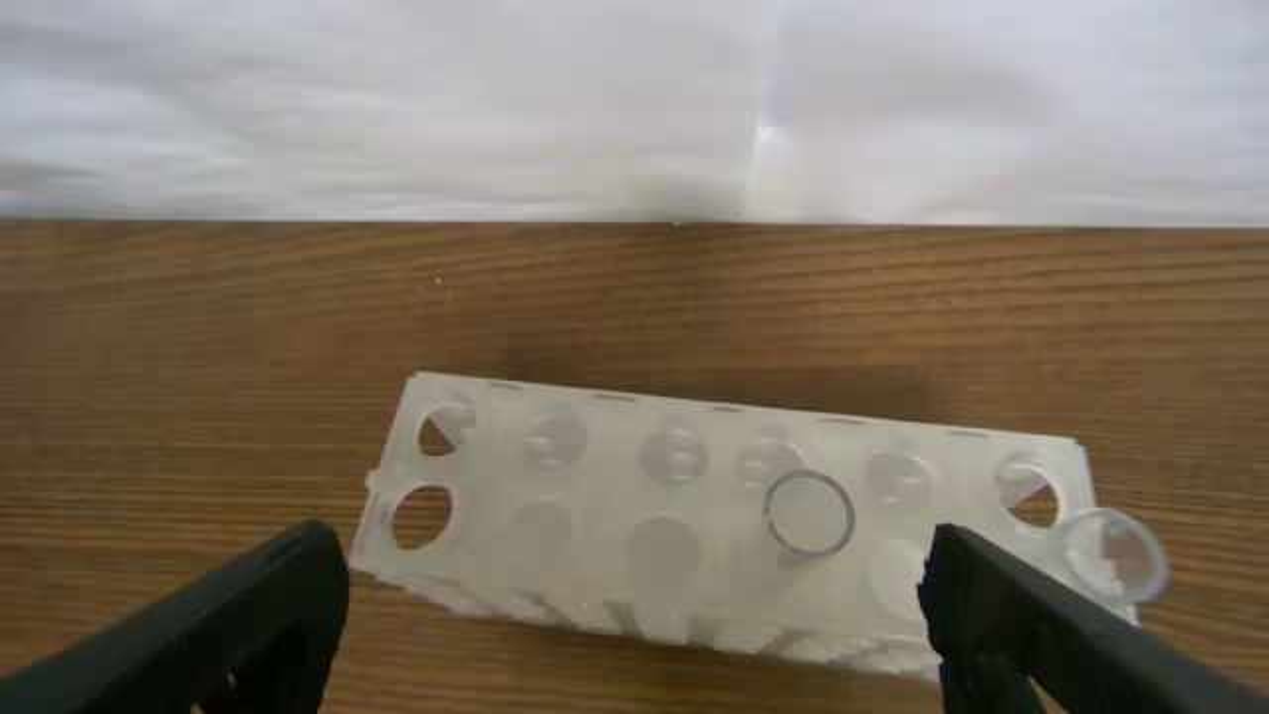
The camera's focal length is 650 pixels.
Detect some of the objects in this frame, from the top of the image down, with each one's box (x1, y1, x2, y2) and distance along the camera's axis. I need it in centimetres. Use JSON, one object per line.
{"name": "white plastic sheet", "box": [0, 0, 1269, 224], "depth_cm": 25.5}
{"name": "clear plastic tube", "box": [763, 470, 857, 559], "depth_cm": 16.0}

